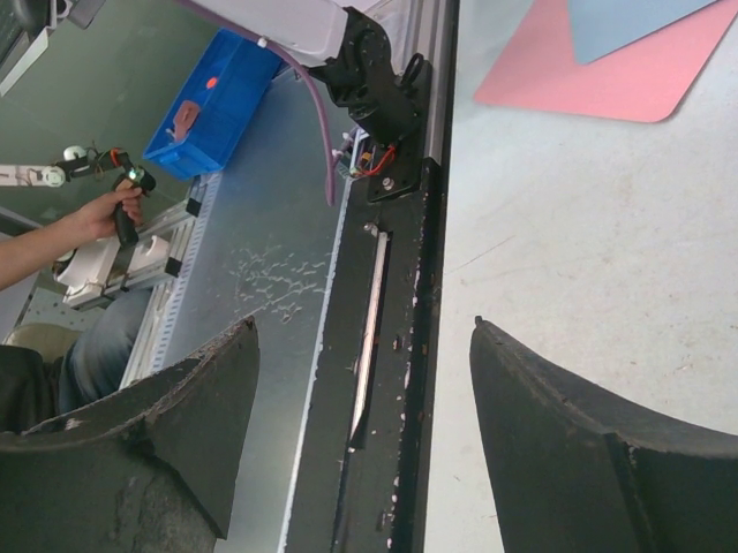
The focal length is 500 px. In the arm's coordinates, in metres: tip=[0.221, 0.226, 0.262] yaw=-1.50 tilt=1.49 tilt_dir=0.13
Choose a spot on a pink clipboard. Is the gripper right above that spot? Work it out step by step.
Pink clipboard: at (631, 86)
Spot straight below the gripper: (609, 471)
Error right in the image ≈ 0.100 m
Error up in the image ≈ 0.302 m
Image right, in the arm's axes = (cos(yaw), sin(yaw)) = (cos(-1.50), sin(-1.50)) = (0.071, -0.997)
Image up, in the arm's axes = (-sin(yaw), cos(yaw)) = (0.997, 0.071)
Move = error right * image right + error up * image up = 0.100 * (0.071, -0.997) + 0.302 * (0.997, 0.071) = (0.308, -0.078) m
Goal = tip + move = (0.221, 0.226) + (0.308, -0.078) = (0.529, 0.148) m
Length of the move = sqrt(0.308^2 + (-0.078)^2) = 0.318 m
Lined up (within 0.02 m)? 0.318 >= 0.02, so no
